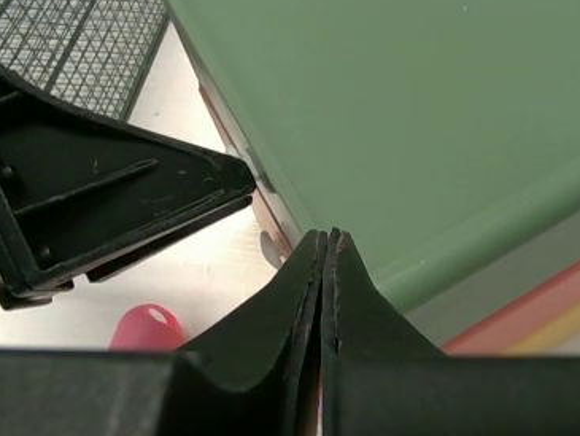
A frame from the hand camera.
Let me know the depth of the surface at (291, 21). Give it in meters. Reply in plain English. Close to 0.242 m.
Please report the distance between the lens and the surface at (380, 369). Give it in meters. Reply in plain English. Approximately 0.034 m.
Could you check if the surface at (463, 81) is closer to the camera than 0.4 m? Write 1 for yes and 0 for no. 1
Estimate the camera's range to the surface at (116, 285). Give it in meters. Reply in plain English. Depth: 0.450 m.
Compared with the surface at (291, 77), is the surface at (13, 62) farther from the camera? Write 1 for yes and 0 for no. 1
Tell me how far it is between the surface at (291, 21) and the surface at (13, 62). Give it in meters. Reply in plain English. 0.412 m or so.
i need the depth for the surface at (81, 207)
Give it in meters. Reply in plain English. The camera is 0.218 m from the surface at (81, 207).
